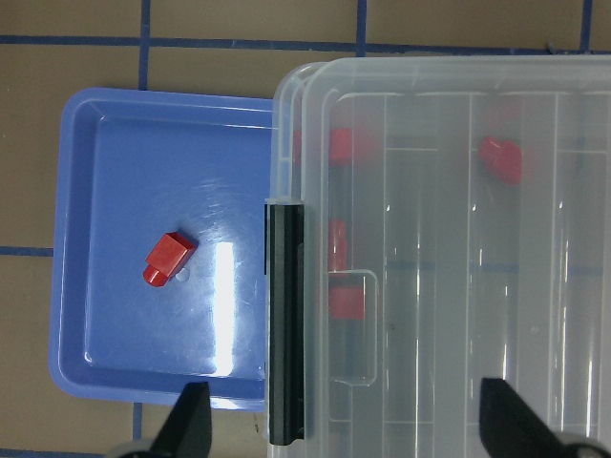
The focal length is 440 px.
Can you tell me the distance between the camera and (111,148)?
1.593 ft

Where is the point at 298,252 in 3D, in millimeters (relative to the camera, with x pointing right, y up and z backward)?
(-7, -15, -305)

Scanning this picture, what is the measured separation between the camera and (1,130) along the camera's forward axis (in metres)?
0.489

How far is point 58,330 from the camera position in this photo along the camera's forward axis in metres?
0.468

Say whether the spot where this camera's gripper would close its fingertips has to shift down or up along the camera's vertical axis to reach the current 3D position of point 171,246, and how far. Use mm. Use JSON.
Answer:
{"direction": "up", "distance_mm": 41}

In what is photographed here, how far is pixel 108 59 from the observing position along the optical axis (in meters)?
0.484

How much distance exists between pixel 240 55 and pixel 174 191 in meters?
0.164

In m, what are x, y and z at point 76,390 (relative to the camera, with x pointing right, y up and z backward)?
(-0.246, -0.171, -0.471)

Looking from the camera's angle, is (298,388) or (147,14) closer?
(298,388)

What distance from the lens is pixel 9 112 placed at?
0.489m

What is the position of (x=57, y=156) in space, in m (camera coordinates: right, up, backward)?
(-0.277, 0.083, -0.489)

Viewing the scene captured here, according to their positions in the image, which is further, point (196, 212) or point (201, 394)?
point (196, 212)

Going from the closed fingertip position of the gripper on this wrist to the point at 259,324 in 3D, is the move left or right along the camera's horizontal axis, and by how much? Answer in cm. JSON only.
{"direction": "left", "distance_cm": 6.6}

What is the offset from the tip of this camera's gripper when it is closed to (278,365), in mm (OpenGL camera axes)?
(-33, -37, -148)

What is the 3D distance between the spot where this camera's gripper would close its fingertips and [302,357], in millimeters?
152

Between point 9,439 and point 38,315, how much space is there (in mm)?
150

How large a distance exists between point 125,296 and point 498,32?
497mm

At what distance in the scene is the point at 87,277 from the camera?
1.607 ft

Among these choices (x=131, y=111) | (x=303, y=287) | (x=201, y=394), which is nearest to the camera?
(x=201, y=394)

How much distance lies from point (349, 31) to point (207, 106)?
6.82 inches

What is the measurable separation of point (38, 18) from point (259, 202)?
12.46 inches

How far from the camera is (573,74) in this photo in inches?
11.37

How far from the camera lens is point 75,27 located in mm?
483

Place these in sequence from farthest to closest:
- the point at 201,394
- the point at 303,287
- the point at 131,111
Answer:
the point at 131,111 → the point at 303,287 → the point at 201,394

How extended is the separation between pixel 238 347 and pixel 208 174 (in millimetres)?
194

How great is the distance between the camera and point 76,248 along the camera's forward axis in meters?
0.477

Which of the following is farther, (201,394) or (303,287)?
(303,287)
